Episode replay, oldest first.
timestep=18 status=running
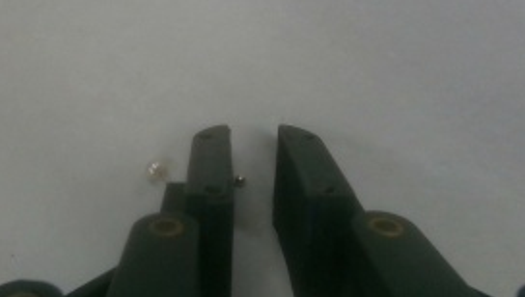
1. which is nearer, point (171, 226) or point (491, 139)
point (171, 226)
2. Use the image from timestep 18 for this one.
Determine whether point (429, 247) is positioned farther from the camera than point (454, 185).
No
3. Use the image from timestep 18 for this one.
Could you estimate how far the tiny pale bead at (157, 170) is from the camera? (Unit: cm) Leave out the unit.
11.6
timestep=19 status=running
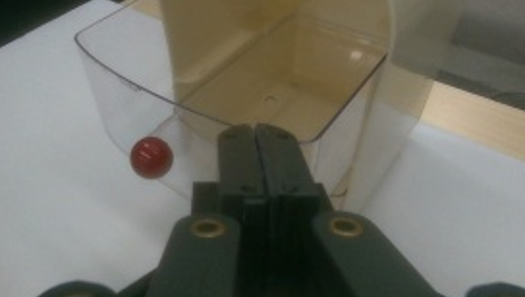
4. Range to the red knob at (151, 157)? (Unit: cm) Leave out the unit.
16.0
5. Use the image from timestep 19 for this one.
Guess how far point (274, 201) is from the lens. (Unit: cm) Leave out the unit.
8.1
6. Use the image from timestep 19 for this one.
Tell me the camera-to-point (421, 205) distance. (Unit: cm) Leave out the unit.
32.8
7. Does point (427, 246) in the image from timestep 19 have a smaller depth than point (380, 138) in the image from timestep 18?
No
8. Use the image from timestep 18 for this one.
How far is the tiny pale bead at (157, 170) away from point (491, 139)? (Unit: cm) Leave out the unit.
9.4
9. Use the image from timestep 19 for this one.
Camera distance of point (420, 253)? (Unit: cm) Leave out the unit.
30.0
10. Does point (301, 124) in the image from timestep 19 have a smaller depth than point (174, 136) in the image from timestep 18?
No
